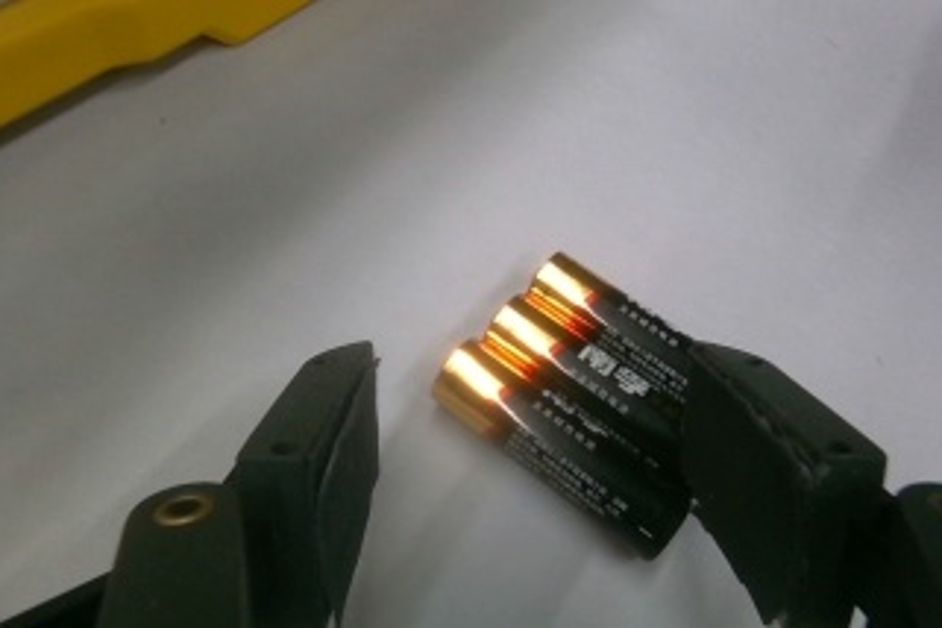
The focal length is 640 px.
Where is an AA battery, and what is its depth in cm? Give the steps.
Pixel: (517, 412)
Opposite edges: (539, 475), (588, 409)
Size in the image = √((588 - 539)² + (475 - 409)²) = 82 px
Actual size ≈ 1.5 cm
Distance from the camera = focal length × actual size / size in the image = 640 × 1.5 / 82 = 11.7 cm
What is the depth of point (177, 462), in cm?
11.6
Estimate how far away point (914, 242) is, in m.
0.16
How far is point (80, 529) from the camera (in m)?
0.11
